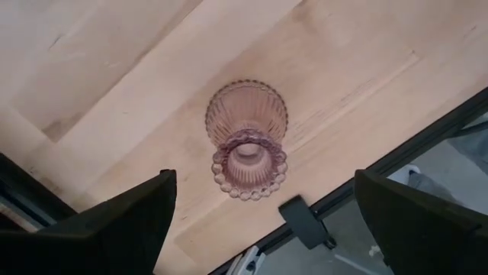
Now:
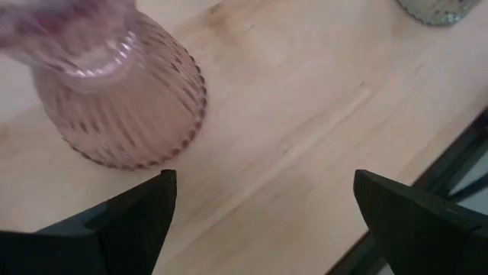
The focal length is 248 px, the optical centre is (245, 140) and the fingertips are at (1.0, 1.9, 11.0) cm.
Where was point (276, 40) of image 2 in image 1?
[346, 24]
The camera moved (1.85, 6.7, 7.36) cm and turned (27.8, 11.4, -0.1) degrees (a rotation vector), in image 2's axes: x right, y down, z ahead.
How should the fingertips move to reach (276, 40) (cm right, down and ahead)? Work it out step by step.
Same point in image 1: (346, 24)
Lens distortion: small
Corrected for the turn = (346, 24) rotated by (-27.8, -11.4, 0.1) degrees = (285, 155)
Disparity in y = 155 - 40 = 115 px
Pixels from centre = 155 - 140 = 15 px
Depth = (focal length × move down - pixels from centre × move ahead) / disparity = (248 × 6.7 - 15 × 7.36) / 115 = (1661.6 - 110.4) / 115 = 1551.2 / 115 = 13.5 cm
Right of the camera = (x - centre x) × depth / focal length = (276 - 245) × 13.5 / 248 = 1.7 cm
Down from the camera = (y - centre y) × depth / focal length = (40 - 140) × 13.5 / 248 = -5.4 cm
Offset = (right, down, depth) - fingertips = (1.7, -5.4, 13.5) - (1.0, 1.9, 11.0) = (0.7, -7.3, 2.5) cm
Is that point where the fingertips would close? no
